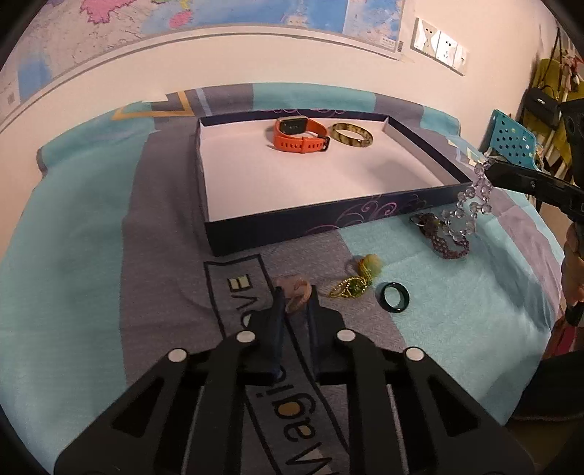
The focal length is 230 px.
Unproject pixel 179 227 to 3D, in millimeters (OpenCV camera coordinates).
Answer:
(-86, -6, 153)

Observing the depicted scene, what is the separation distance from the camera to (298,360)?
0.351 ft

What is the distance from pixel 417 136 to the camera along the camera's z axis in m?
0.275

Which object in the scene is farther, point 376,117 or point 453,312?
point 376,117

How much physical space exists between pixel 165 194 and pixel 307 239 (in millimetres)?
131

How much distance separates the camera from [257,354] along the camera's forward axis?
0.235 ft

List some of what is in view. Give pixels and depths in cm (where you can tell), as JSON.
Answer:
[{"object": "patterned cloth", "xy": [91, 233]}, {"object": "green stone", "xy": [356, 282], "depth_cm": 13.7}]

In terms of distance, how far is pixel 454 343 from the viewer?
11.6 centimetres

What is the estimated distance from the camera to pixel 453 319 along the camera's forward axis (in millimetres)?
128

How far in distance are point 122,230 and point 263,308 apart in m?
0.132

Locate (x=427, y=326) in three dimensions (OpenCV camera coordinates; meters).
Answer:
(0.092, 0.062, 0.125)

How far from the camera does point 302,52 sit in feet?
0.957

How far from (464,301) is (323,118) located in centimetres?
28.2

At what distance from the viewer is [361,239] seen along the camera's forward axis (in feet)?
0.554

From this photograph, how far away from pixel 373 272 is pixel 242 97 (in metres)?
0.328

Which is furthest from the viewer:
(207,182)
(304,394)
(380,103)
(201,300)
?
(380,103)

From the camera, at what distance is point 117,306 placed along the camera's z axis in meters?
0.107
